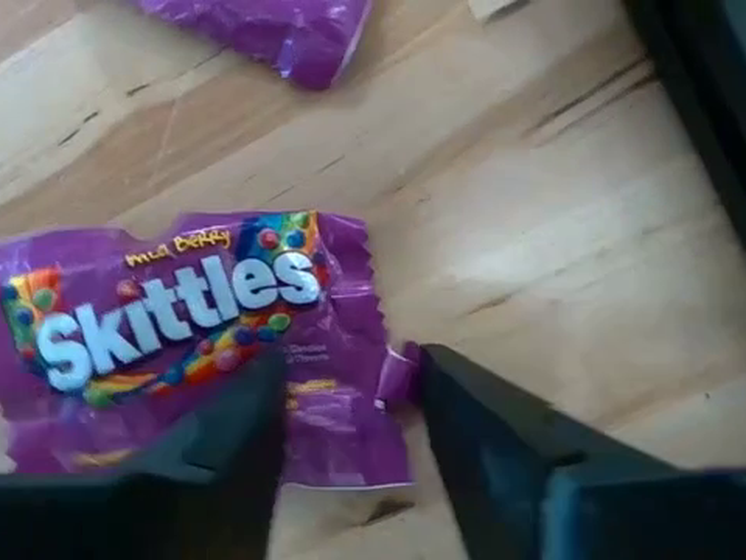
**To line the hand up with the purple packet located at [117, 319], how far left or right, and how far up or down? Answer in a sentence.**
Move the gripper 5.1 cm left and 1.3 cm up.

